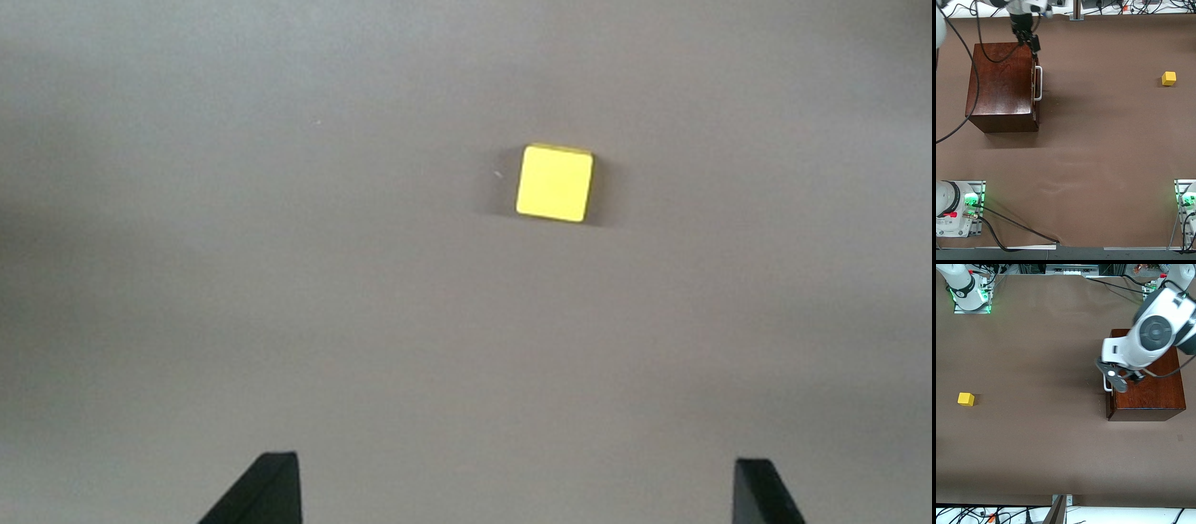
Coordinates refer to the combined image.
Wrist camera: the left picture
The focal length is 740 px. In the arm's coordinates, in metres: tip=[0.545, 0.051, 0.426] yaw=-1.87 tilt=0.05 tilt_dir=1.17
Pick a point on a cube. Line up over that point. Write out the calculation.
Cube: pixel (553, 183)
Spot straight below the gripper: (583, 223)
Error right in the image ~ -0.018 m
Error up in the image ~ 0.036 m
Image right, in the arm's axes = (cos(yaw), sin(yaw)) = (cos(-1.87), sin(-1.87)) = (-0.295, -0.956)
Image up, in the arm's axes = (-sin(yaw), cos(yaw)) = (0.956, -0.295)
Move = error right * image right + error up * image up = -0.018 * (-0.295, -0.956) + 0.036 * (0.956, -0.295) = (0.040, 0.007) m
New position = tip + move = (0.545, 0.051) + (0.040, 0.007) = (0.585, 0.058) m
Distance to move = sqrt(0.040**2 + 0.007**2) = 0.041 m
Lined up before the move (within 0.02 m)? 0.041 >= 0.02, so no
